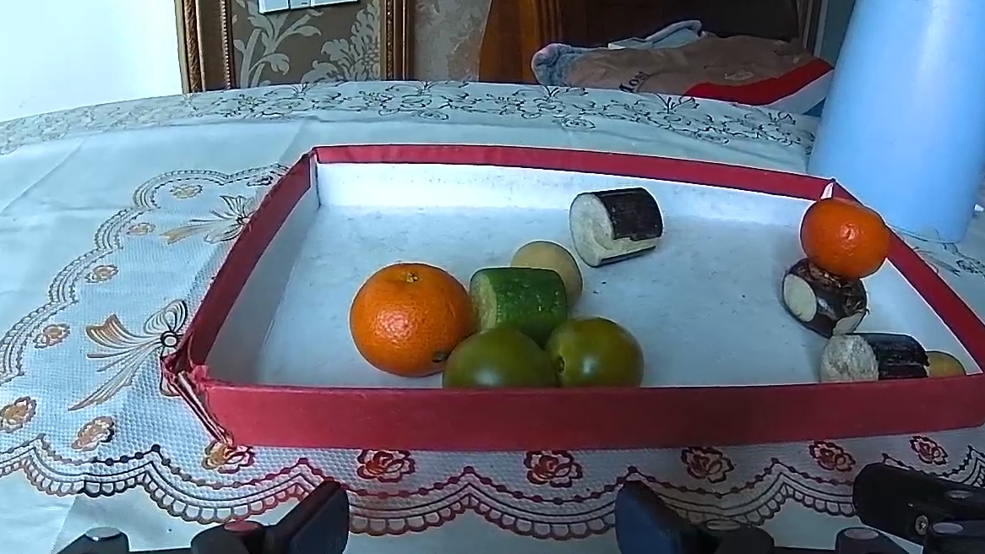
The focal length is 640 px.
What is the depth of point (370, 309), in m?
0.216
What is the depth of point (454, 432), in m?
0.194
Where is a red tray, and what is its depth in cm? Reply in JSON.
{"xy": [750, 212], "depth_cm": 35.3}
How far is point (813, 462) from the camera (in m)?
0.203
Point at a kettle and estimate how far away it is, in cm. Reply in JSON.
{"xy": [910, 128], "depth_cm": 36.2}
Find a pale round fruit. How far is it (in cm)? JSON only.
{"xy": [539, 253], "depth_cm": 26.0}
